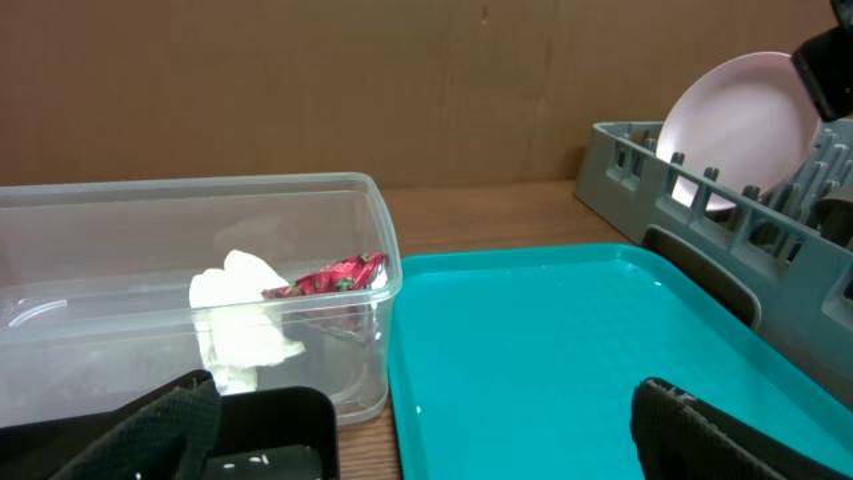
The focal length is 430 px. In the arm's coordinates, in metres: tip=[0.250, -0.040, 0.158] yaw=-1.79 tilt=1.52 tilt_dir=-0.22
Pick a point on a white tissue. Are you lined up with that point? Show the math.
White tissue: at (244, 344)
Where the gripper would land, going straight down: below the image
Gap right in the image ≈ -0.096 m
Gap up in the image ≈ 0.112 m
Image right, in the arm's axes = (cos(yaw), sin(yaw)) = (cos(-1.79), sin(-1.79)) = (-0.217, -0.976)
Image up, in the arm's axes = (-sin(yaw), cos(yaw)) = (0.976, -0.217)
Move = gap right * image right + gap up * image up = -0.096 * (-0.217, -0.976) + 0.112 * (0.976, -0.217) = (0.130, 0.069) m
Target = tip + move = (0.250, -0.040) + (0.130, 0.069) = (0.380, 0.029) m
Length of the move = sqrt(0.130^2 + 0.069^2) = 0.147 m
Lined up (within 0.02 m)? 0.147 >= 0.02, so no
